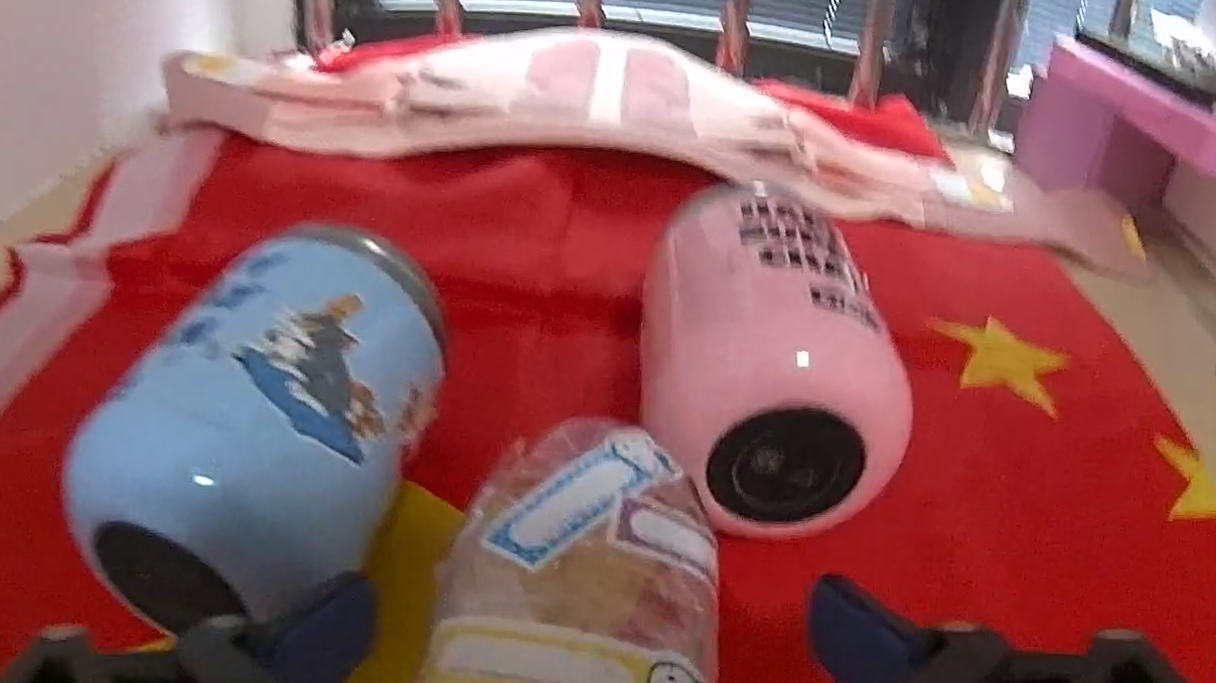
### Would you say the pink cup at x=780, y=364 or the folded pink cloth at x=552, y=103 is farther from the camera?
folded pink cloth

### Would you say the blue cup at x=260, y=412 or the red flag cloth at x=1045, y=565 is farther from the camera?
red flag cloth

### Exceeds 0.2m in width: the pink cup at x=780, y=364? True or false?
False.

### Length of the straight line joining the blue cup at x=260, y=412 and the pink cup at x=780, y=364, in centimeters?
12.8

